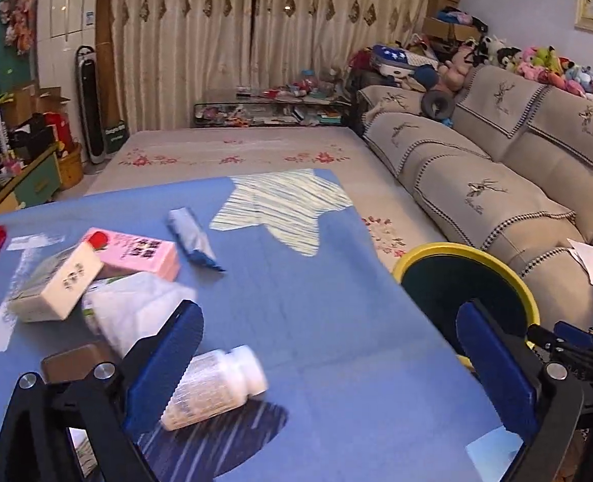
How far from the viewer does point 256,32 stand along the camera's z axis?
2.333 m

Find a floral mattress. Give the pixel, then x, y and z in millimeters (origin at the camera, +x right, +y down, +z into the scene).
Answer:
[237,148], at (-400, -610, 2012)

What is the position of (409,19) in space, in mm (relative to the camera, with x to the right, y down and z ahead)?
(1014, -2054, 2243)

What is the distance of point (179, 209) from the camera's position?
405mm

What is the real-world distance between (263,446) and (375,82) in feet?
7.882

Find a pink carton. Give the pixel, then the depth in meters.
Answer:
[135,253], 0.303 meters

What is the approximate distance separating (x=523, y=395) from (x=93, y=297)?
0.983 feet

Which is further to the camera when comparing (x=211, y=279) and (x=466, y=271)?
(x=466, y=271)

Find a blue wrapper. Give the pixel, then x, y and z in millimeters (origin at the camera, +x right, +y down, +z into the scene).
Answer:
(191,235), at (-125, -5, 359)

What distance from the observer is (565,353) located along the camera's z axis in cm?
17.6

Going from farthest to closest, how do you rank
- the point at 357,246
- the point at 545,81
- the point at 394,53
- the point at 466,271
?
1. the point at 394,53
2. the point at 545,81
3. the point at 466,271
4. the point at 357,246

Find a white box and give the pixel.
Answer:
(59,286)

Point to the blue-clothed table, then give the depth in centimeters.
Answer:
(329, 291), 33.3 centimeters

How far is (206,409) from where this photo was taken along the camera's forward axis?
0.630 ft

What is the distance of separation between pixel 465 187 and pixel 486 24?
1.812m

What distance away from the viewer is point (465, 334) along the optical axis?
0.098 metres

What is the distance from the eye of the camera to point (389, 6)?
2185 millimetres

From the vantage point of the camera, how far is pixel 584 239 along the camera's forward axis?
0.952 m

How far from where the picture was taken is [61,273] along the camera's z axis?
0.712ft

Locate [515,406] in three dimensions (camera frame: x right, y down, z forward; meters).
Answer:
(0.057, 0.046, 0.060)

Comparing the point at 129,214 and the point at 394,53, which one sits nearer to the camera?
the point at 129,214

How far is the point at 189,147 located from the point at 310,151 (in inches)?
32.94

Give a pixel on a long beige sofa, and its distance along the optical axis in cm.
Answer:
(508,189), 108.9 cm
